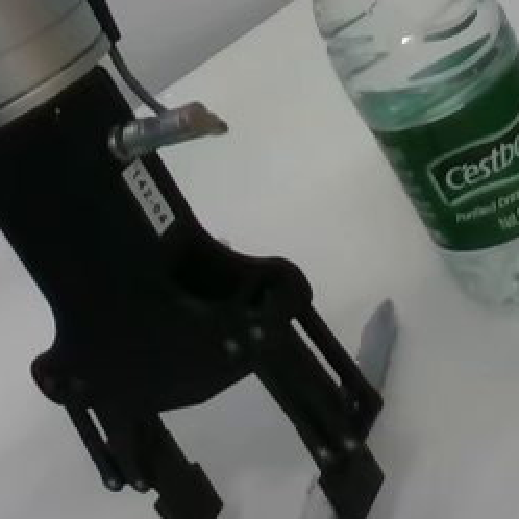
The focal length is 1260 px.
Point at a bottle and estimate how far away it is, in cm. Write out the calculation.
Location: (449, 84)
Edge pixels: (352, 104), (505, 15)
Size in pixels = √((505 - 352)² + (104 - 15)²) = 177 px
Actual size ≈ 5.9 cm
Distance from the camera = focal length × actual size / size in pixels = 1260 × 5.9 / 177 = 42.0 cm
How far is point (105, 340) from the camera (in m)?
0.352
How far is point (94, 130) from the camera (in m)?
0.332
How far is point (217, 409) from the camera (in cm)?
48.9
